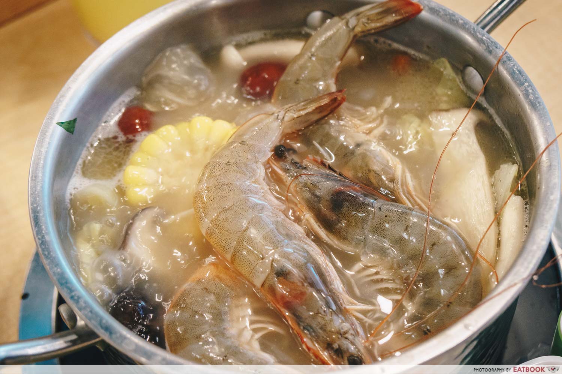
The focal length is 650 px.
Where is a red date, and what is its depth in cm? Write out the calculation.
Position in the image: (260, 79)
Opposite edges: (242, 94), (284, 64)
Size in pixels = √((284 − 242)² + (94 − 64)²) = 52 px
Actual size ≈ 2.5 cm
Depth = focal length × actual size ÷ size in pixels = 650 × 2.5 ÷ 52 = 31.2 cm
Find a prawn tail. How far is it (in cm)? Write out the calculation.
Position in the image: (311, 111)
Opposite edges: (283, 124), (343, 95)
Size in pixels = √((343 − 283)² + (124 − 95)²) = 67 px
Actual size ≈ 3.0 cm
Depth = focal length × actual size ÷ size in pixels = 650 × 3.0 ÷ 67 = 29.1 cm
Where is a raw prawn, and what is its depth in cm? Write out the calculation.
Position in the image: (276, 235)
Opposite edges: (236, 132), (330, 363)
Size in pixels = √((330 − 236)² + (363 − 132)²) = 249 px
Actual size ≈ 10.0 cm
Depth = focal length × actual size ÷ size in pixels = 650 × 10.0 ÷ 249 = 26.1 cm
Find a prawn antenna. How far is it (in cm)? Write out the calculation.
Position in the image: (430, 194)
Opposite edges: (367, 340), (533, 20)
Size in pixels = √((533 − 367)² + (340 − 20)²) = 360 px
Actual size ≈ 13.7 cm
Depth = focal length × actual size ÷ size in pixels = 650 × 13.7 ÷ 360 = 24.7 cm
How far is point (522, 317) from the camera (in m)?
0.265
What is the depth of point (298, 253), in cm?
25.4
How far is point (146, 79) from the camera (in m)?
0.312
